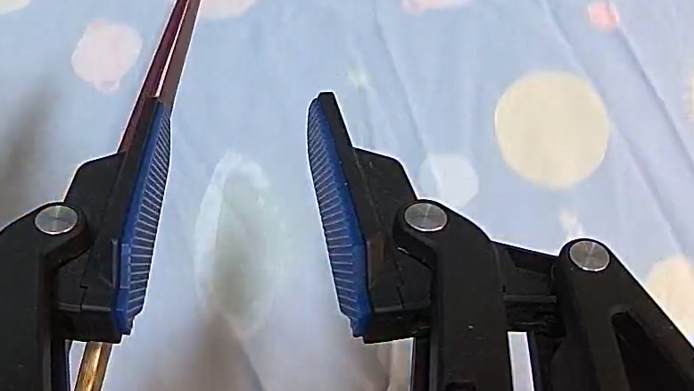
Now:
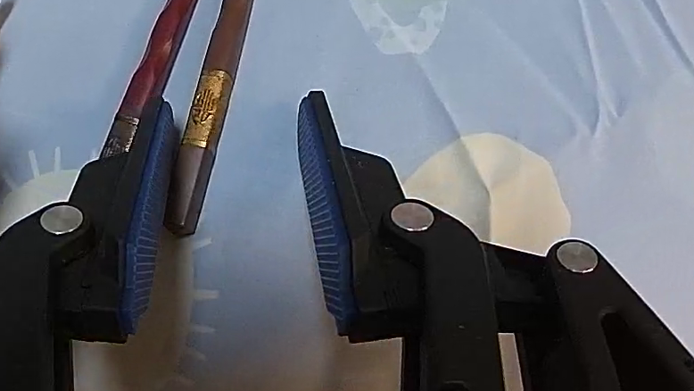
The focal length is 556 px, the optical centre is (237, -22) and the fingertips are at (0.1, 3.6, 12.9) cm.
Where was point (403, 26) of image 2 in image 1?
[236, 316]
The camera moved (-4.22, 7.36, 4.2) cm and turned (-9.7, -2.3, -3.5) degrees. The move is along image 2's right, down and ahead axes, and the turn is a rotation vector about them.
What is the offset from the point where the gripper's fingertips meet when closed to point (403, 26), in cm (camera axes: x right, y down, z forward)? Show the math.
Same point in image 1: (236, 316)
Lens distortion: too large to triangulate
Depth ≈ 13.7 cm
Right of the camera = (x - centre x) × depth / focal length = (403 - 237) × 13.7 / 556 = 4.1 cm
Down from the camera = (y - centre y) × depth / focal length = (26 - (-22)) × 13.7 / 556 = 1.2 cm
Offset = (right, down, depth) - fingertips = (4.1, 1.2, 13.7) - (0.1, 3.6, 12.9) = (4.0, -2.4, 0.8) cm
Between the fingers? no
